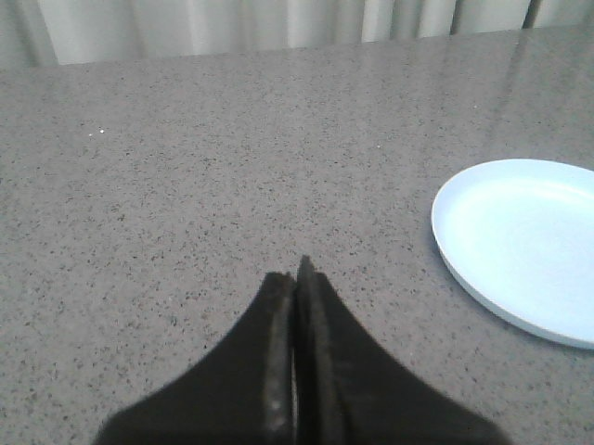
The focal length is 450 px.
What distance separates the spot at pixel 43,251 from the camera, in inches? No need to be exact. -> 14 inches
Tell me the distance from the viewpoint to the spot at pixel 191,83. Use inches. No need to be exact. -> 22 inches
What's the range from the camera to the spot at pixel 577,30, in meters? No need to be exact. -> 0.67 meters
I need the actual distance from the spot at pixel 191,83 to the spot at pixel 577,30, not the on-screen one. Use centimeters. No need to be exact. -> 56 centimeters
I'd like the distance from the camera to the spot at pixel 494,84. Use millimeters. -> 545 millimeters
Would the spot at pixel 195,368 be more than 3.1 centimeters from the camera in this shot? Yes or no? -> Yes
